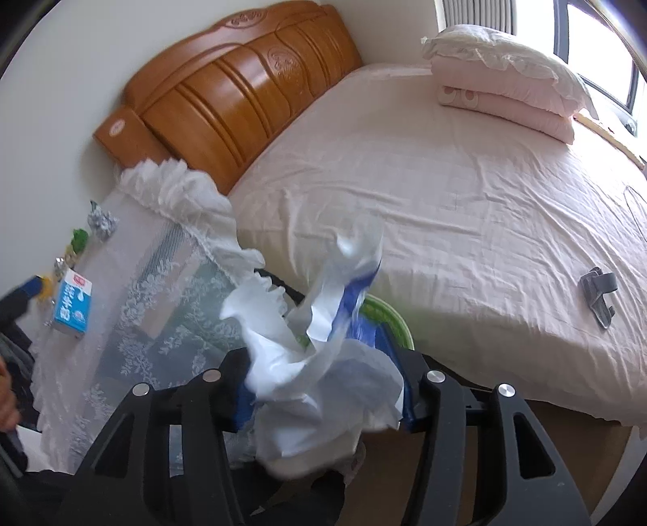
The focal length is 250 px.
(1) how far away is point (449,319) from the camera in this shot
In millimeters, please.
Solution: about 432 mm
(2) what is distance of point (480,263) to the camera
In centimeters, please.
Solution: about 46.0 cm
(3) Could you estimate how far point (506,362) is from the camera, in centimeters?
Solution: about 40.0 cm
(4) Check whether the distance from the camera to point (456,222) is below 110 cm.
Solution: yes
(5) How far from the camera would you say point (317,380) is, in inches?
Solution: about 3.3 in
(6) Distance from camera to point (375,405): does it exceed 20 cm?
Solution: no
